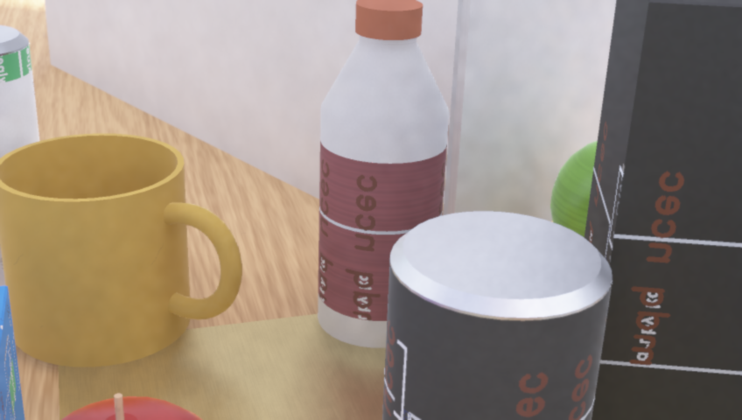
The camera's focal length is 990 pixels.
which nearer the spot at (740,42) vs the mug located at (104,248): spot at (740,42)
the mug located at (104,248) distance from the bottle located at (376,167) (cm): 12.5
deeper object, the spot at (709,146) vs the bottle located at (376,167): bottle located at (376,167)
Euclidean the spot at (709,146)–the spot at (703,222) (cm): 2.8
Euclidean the spot at (176,146)–the spot at (385,285) (cm): 31.4
Euclidean the spot at (740,42)–the spot at (253,244) (cm): 33.3
estimated depth of the spot at (176,146) (cm): 72.9
depth reading for the spot at (703,222) (cm): 34.8
